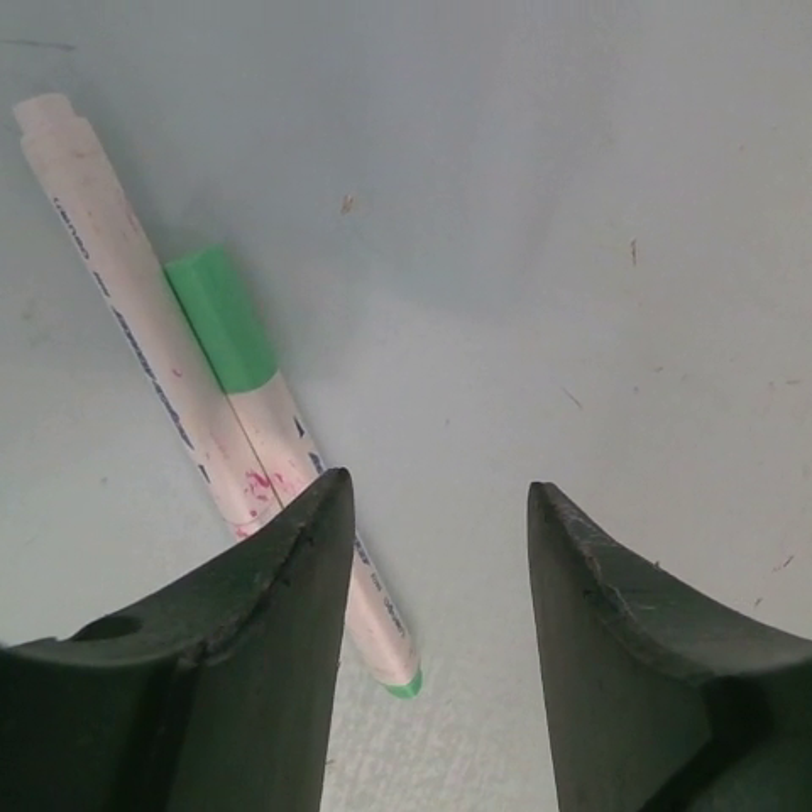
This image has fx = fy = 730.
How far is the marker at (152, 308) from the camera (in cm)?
14.6
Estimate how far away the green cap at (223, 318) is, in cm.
15.1
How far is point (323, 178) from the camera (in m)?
0.16
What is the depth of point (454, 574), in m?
0.20
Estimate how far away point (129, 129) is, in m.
0.14
